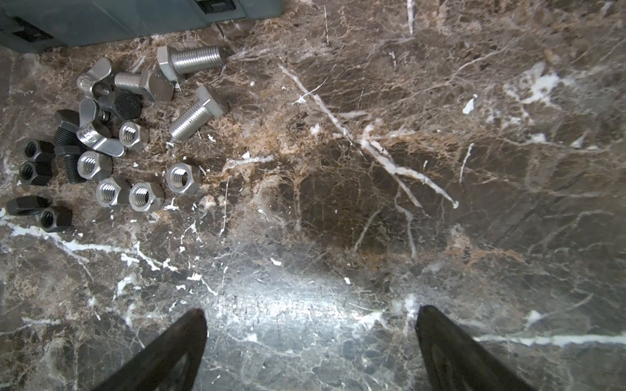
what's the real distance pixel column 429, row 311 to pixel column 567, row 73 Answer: around 18.7 cm
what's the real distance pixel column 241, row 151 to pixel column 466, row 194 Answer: around 17.7 cm
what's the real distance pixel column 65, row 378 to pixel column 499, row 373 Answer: around 33.7 cm
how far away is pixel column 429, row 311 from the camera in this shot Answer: around 8.8 cm
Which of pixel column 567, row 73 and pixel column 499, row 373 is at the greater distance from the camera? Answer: pixel column 567, row 73
